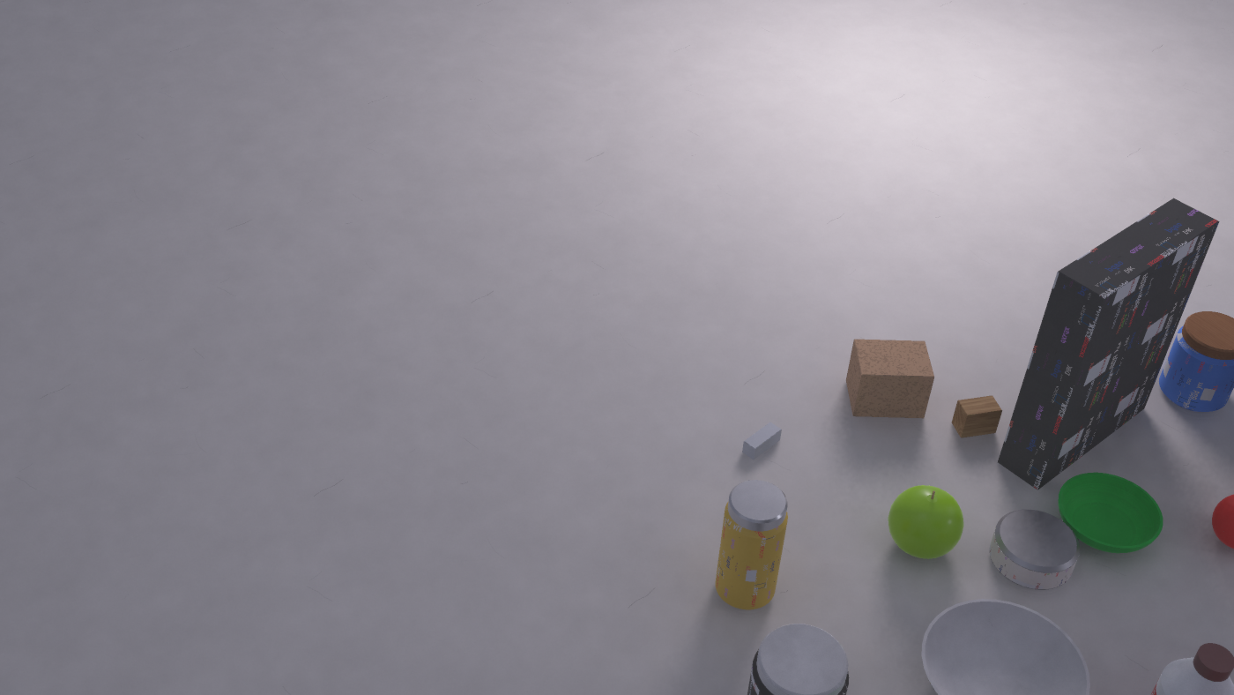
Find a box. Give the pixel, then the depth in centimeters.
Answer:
(889,378), 150.8 centimeters

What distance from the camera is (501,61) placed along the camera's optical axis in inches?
84.48

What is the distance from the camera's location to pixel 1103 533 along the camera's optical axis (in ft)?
4.656

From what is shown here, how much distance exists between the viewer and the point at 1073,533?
1.376 meters

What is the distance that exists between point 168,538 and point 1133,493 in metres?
1.013

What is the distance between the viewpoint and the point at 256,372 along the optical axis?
1567 millimetres

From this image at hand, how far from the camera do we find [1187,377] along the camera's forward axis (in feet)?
5.078

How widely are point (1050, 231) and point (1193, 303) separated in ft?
0.695

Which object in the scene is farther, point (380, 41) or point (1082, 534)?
point (380, 41)

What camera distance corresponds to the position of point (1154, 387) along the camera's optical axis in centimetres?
160.5

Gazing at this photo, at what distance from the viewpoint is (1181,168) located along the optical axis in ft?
6.485

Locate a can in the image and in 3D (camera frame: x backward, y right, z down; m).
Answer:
(1034,549), at (-1.357, 0.421, 0.204)

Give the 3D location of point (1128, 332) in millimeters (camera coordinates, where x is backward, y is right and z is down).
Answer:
(-1394, 531, -15)

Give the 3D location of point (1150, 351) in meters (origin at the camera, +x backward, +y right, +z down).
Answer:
(-1.476, 0.586, 0.004)

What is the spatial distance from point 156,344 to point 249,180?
0.354m

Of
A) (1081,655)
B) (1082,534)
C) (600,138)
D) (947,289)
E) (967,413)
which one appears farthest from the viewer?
(600,138)

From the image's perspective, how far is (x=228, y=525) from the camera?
1.388m

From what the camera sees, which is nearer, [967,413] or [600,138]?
[967,413]

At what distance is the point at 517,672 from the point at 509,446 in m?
0.300
